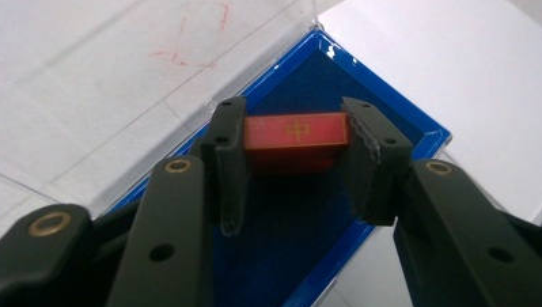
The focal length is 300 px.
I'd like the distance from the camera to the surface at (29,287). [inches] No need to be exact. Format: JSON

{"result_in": 2}

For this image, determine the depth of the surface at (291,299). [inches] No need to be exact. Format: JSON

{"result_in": 4}

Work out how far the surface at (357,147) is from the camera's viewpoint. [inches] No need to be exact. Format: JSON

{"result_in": 4}

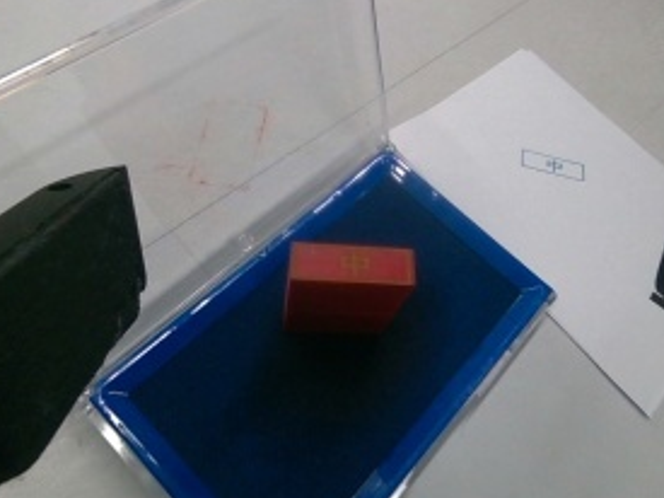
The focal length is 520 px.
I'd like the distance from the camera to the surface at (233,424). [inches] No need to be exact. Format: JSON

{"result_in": 6}

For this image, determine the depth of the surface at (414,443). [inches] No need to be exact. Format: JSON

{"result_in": 6}

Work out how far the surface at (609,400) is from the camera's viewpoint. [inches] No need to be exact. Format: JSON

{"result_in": 7}

